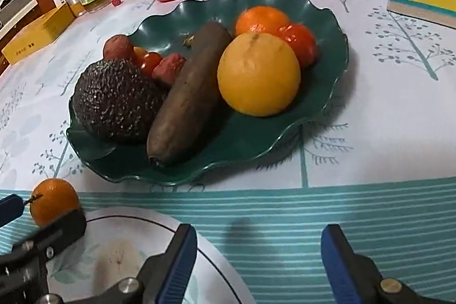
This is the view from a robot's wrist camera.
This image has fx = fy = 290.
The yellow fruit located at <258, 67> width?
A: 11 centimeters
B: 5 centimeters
B: 5 centimeters
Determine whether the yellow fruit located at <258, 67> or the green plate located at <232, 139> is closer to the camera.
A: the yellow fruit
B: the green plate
A: the yellow fruit
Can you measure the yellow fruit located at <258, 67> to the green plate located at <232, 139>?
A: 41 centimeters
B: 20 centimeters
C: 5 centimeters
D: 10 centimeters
C: 5 centimeters
